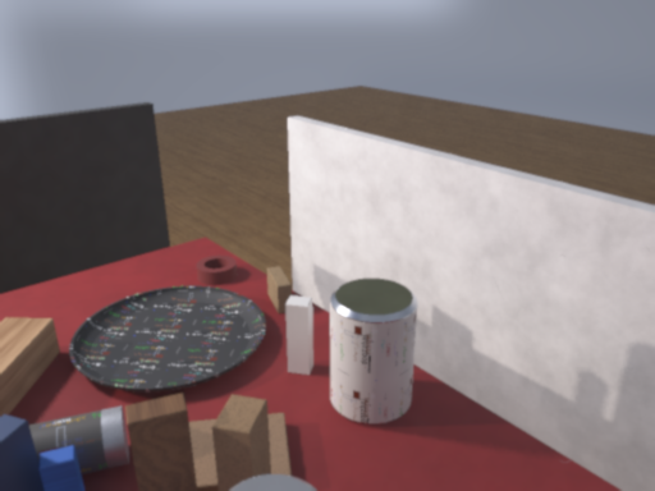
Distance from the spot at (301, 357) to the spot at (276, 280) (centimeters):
14
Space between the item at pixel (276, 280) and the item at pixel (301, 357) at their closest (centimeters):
10
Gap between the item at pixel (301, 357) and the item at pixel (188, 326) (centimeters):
4
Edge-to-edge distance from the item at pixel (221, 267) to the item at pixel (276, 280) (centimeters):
6
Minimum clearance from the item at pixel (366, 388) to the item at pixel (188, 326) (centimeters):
9
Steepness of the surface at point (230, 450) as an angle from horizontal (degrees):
90
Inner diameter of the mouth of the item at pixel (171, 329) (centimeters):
20
